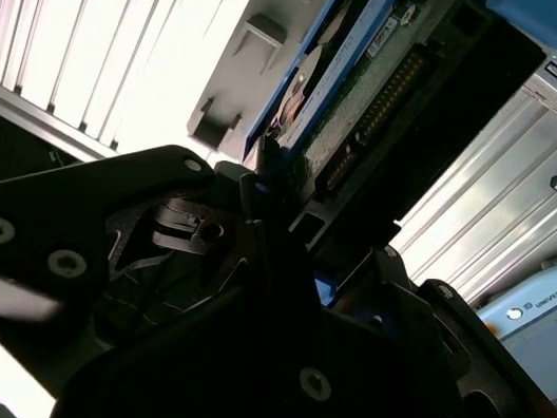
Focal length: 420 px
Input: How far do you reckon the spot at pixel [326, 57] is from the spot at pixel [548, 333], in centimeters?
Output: roughly 52.4 cm
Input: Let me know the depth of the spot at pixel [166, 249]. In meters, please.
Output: Approximately 0.109 m.
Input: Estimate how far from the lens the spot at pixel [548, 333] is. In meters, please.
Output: 0.524 m.
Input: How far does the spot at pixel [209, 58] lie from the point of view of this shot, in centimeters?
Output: Looks like 42.4 cm.
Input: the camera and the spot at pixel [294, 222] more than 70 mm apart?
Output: yes
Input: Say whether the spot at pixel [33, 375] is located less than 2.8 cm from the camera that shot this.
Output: no
